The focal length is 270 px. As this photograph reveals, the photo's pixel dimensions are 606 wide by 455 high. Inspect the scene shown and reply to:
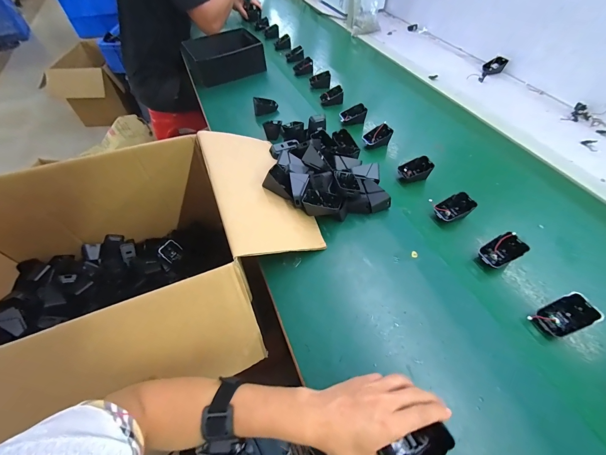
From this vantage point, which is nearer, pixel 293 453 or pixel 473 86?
pixel 293 453

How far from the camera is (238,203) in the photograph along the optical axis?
19.09 inches

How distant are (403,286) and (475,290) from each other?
4.64 inches

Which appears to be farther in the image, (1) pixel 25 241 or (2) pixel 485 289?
(1) pixel 25 241

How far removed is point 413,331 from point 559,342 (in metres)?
0.21

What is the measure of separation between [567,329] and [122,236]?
0.94 meters

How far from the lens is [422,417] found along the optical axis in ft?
0.95

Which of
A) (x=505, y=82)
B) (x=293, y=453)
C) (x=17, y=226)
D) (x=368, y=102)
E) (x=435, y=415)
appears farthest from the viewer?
(x=368, y=102)

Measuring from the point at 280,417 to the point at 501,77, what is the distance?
3.834ft

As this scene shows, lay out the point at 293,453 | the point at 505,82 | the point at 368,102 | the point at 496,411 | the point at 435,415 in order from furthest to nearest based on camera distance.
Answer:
the point at 368,102 > the point at 505,82 > the point at 293,453 > the point at 496,411 > the point at 435,415

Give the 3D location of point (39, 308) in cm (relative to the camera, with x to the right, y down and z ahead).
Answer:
(-55.7, 17.1, 57.0)

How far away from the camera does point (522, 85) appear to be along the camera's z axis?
887mm

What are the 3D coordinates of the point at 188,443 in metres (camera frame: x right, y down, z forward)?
(-0.133, 0.251, 0.315)

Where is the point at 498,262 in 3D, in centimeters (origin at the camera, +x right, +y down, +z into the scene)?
(33.4, 6.0, 46.0)

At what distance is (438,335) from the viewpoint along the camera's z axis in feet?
1.31

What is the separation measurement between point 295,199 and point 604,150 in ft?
2.57

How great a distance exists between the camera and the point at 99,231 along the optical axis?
0.69m

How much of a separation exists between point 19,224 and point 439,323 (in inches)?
33.22

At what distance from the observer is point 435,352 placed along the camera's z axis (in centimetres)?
38.7

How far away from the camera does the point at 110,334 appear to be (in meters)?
0.35

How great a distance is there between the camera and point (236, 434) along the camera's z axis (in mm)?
292

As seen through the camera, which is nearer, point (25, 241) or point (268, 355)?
point (268, 355)

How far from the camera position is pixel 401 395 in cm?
30.6
